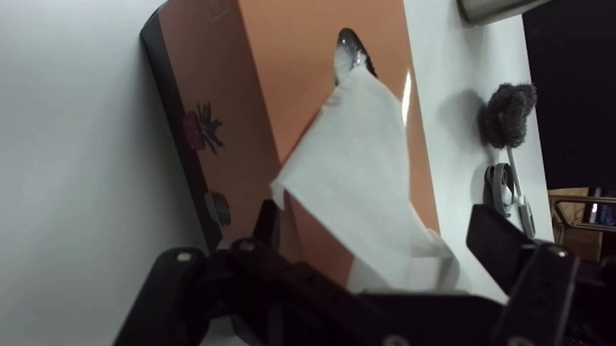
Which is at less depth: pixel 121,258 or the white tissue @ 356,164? the white tissue @ 356,164
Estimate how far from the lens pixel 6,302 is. 0.193 m
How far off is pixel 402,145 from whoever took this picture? 0.178 m
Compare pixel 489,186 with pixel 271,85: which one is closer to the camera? pixel 271,85
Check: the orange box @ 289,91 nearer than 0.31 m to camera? yes
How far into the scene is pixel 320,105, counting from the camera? 0.172 m
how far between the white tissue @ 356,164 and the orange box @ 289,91 0.045 m
